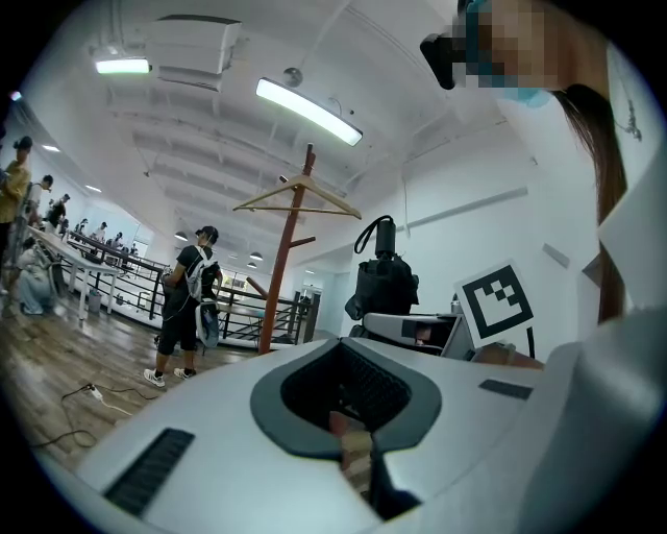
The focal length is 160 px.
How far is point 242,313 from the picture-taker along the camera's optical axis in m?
2.179

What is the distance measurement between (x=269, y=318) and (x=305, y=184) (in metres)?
0.454

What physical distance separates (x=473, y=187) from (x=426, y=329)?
5.719ft

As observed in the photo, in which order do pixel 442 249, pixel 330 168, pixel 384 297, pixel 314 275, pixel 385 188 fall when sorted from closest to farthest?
1. pixel 384 297
2. pixel 442 249
3. pixel 385 188
4. pixel 330 168
5. pixel 314 275

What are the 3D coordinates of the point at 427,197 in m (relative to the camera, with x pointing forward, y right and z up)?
(1.550, 1.040, 0.758)

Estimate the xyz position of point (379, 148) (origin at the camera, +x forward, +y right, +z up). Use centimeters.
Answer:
(200.9, 66.7, 175.1)

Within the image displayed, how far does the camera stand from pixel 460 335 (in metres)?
0.120

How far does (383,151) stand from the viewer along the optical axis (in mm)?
2043

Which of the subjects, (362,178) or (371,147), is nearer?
(371,147)

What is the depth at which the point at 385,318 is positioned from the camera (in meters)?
0.186

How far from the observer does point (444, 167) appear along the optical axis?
141.9cm

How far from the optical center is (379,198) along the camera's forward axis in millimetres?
2223

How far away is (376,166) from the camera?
2.327 meters

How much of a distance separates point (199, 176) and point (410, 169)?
457.2 centimetres

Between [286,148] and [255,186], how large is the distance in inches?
57.72

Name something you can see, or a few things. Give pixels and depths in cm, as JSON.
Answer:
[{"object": "umbrella", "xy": [383, 281], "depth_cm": 20.3}, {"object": "coat stand", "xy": [280, 272], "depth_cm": 45.9}]

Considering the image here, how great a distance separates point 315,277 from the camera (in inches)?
169.64

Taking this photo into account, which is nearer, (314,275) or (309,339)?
(309,339)
